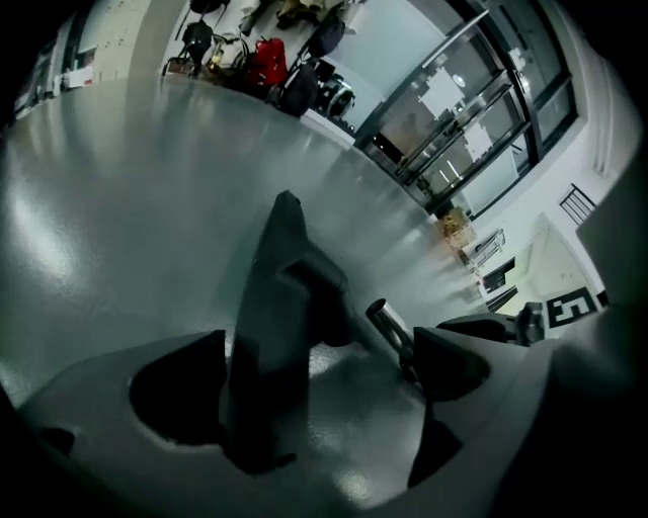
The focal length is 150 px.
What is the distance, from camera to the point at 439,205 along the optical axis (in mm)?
2196

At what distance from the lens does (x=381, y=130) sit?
1.489 meters

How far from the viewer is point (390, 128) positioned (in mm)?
1467

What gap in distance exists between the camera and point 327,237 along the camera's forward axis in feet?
0.879

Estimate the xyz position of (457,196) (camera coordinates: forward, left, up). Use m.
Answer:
(2.115, -2.365, 1.078)

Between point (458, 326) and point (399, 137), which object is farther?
point (399, 137)

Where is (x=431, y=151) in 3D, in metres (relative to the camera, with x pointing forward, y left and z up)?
(1.598, -1.479, 1.465)

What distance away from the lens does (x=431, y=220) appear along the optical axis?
229.2cm

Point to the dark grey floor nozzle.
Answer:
[271, 348]

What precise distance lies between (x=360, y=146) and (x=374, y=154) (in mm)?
214

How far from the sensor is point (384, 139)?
1.578m

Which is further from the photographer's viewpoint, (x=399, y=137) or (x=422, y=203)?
(x=422, y=203)

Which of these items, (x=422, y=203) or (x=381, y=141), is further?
(x=422, y=203)

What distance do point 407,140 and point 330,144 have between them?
1.471 meters

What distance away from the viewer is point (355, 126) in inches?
59.97

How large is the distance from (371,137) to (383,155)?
299 mm

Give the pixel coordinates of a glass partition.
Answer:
(475, 111)

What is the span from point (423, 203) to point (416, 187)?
38.4 centimetres

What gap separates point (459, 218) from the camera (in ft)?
6.617
